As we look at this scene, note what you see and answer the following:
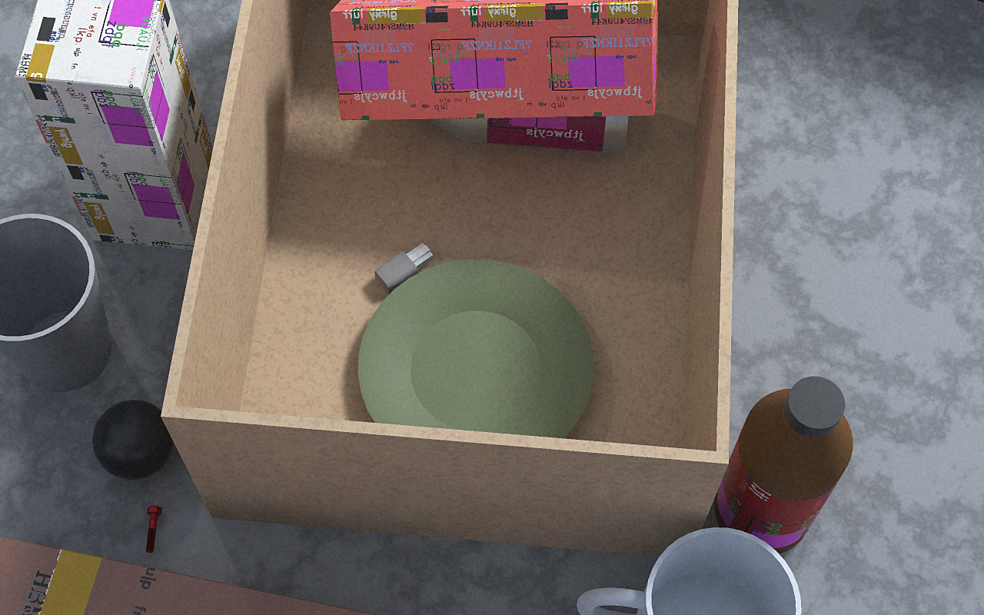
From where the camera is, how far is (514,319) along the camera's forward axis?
1.020 m

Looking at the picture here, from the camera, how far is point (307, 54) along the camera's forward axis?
3.667 feet

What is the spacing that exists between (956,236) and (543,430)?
0.323 meters

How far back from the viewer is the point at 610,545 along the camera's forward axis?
946 mm

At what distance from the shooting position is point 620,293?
3.392ft

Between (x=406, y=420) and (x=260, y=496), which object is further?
(x=406, y=420)

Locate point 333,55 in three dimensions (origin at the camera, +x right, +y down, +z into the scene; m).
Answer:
(-0.115, -0.183, 1.117)

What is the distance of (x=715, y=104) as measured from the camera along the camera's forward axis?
0.958 m

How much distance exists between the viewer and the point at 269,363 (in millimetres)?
1010

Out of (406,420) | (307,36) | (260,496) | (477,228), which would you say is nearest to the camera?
(260,496)

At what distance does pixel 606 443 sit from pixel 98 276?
1.350ft

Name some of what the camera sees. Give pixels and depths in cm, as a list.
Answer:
- plug (402, 267): 102.5 cm
- bolt (152, 526): 95.7 cm

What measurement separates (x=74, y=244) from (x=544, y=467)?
33.1 cm

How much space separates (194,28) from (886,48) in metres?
0.508

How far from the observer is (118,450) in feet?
3.078

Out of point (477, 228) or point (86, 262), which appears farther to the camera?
point (477, 228)

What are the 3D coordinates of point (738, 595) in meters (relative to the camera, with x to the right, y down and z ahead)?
(0.151, 0.176, 0.943)

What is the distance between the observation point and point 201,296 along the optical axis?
2.813 ft
